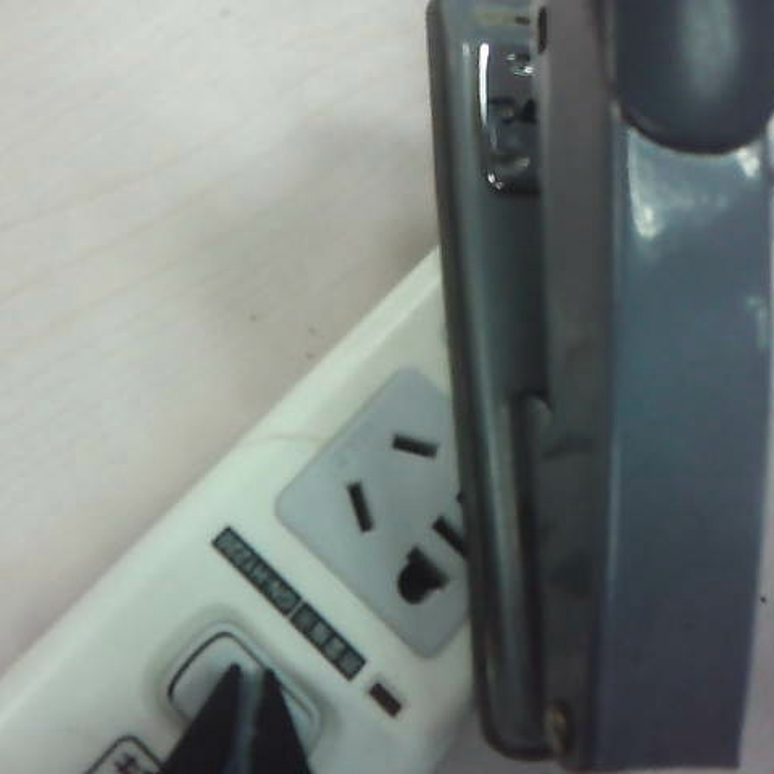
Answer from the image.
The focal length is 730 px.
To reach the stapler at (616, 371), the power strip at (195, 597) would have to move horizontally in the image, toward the right.
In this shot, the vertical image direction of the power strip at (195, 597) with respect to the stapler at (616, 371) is down.
